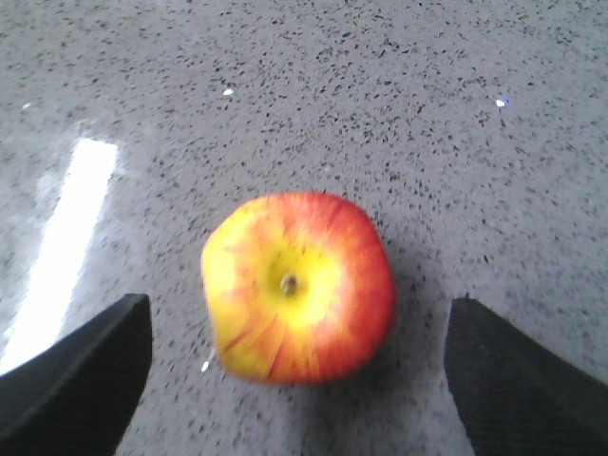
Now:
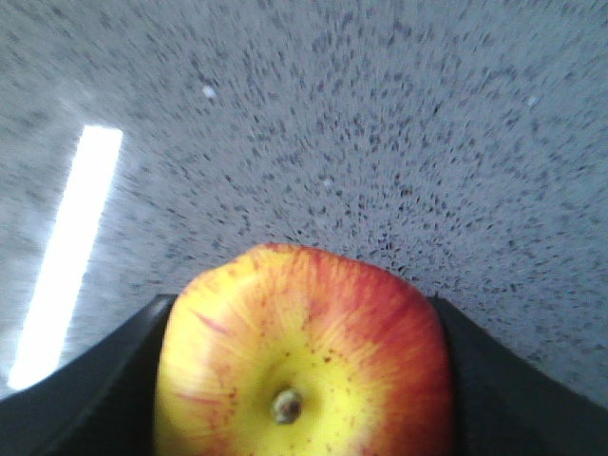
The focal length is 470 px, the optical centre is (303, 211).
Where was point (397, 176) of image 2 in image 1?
[387, 164]
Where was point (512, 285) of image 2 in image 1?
[485, 256]
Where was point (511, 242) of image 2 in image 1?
[484, 220]
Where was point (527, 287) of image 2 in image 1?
[498, 258]
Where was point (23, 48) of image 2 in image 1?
[69, 54]
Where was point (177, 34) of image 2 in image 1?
[201, 45]
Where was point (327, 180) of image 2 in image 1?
[327, 166]
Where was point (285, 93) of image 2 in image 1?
[293, 95]
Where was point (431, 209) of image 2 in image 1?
[416, 192]
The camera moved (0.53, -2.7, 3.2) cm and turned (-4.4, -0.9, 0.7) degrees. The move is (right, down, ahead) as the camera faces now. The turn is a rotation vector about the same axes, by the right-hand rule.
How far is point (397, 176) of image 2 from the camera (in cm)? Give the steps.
In image 1: (387, 164)
Lens distortion: small
With the camera's turn undone = (387, 164) rotated by (4.4, 0.9, -0.7) degrees = (395, 126)
Disparity in y = 126 - 176 = -50 px
Pixels from centre = 126 - 211 = -85 px
Depth = (focal length * move down - pixels from centre * move ahead) / disparity = (470 * (-2.7) - (-85) * 3.2) / (-50) = (-1269 - (-272)) / (-50) = -997 / (-50) = 19.9 cm
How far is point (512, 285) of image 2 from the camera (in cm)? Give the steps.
In image 1: (485, 256)
Lens distortion: small
With the camera's turn undone = (485, 256) rotated by (4.4, 0.9, -0.7) degrees = (493, 218)
Disparity in y = 218 - 285 = -67 px
Pixels from centre = 218 - 211 = 7 px
Depth = (focal length * move down - pixels from centre * move ahead) / disparity = (470 * (-2.7) - 7 * 3.2) / (-67) = (-1269 - 22.4) / (-67) = -1291.4 / (-67) = 19.3 cm
